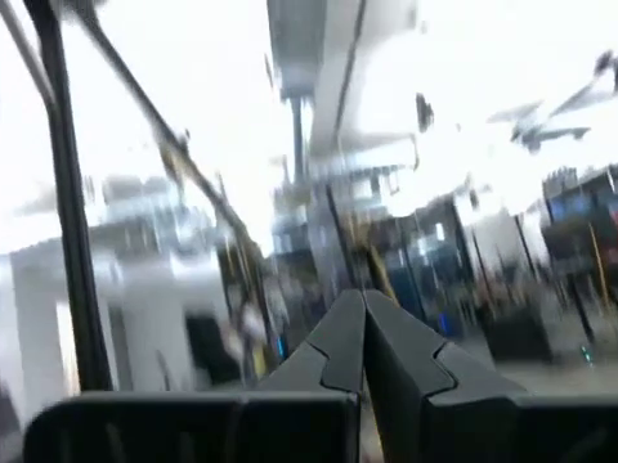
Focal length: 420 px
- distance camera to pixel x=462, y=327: 4.5 m.
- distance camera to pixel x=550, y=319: 4.1 m.
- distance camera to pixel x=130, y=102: 3.2 m.
